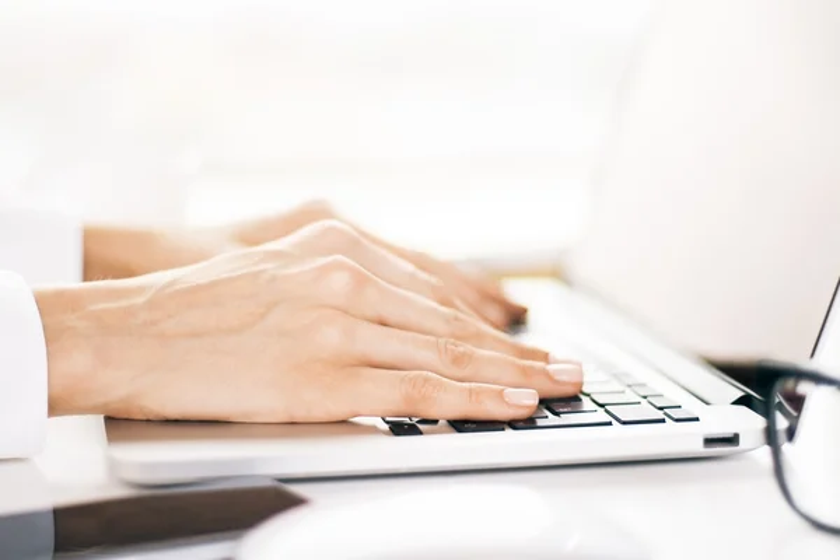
<question>How far is the keyboard key located at (563, 422) to the laptop located at (560, 430), in cm? Number only.</question>
<answer>0.7</answer>
<question>Work out how far the laptop keyboard is from the camera's viewpoint. (in cm) Number only.</question>
<answer>59.3</answer>
<question>Estimate the camera's range to the laptop located at (560, 430). (in cm) Number only.</question>
<answer>57.1</answer>
<question>For this image, determine the depth of the keyboard key located at (563, 422). (in cm) Number only.</question>
<answer>57.7</answer>
<question>What's the camera's distance to the surface at (384, 364), in cm? Number only.</question>
<answer>60.3</answer>
<question>The surface at (39, 258) is how far from the camera, in cm? Number only.</question>
<answer>73.2</answer>
<question>Give the depth of the surface at (56, 226) relative to the camera. (in cm) Number only.</question>
<answer>73.4</answer>
